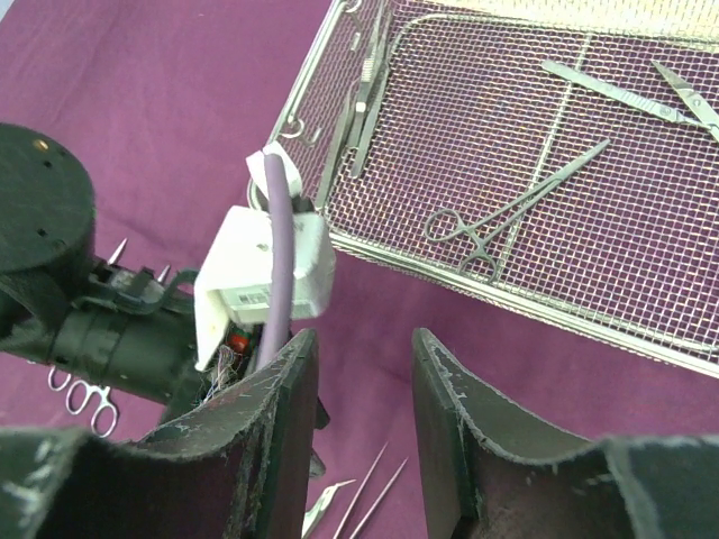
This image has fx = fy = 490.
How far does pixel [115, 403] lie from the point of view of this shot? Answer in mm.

approx. 436 millimetres

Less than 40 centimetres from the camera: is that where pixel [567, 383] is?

yes

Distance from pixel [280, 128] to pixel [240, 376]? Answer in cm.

approx. 20.6 centimetres

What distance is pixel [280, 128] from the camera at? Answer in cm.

approx. 36.2 centimetres

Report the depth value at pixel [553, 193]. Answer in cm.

approx. 33.6 centimetres

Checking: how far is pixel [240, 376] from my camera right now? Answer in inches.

approx. 8.9 inches

